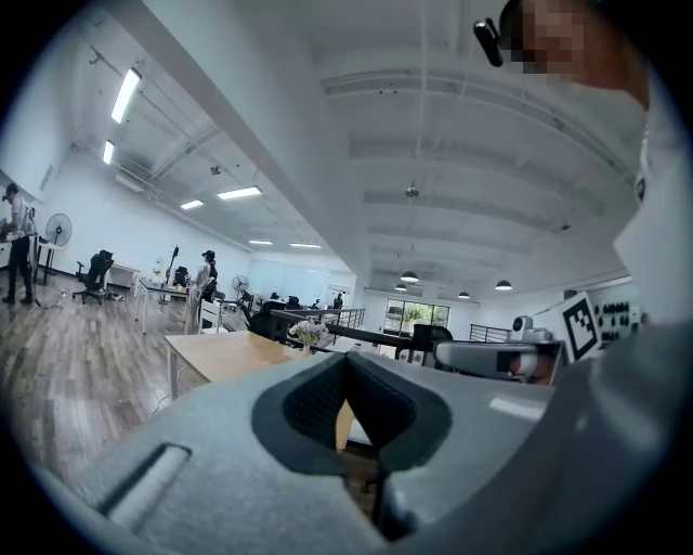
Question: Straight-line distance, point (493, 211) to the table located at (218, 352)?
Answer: 527 cm

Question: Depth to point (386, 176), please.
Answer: 296 cm

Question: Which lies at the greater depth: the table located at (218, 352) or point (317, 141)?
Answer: Point (317, 141)

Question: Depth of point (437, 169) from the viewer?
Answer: 247 cm

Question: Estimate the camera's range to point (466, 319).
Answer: 580 cm

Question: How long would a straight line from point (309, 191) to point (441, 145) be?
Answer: 225 cm

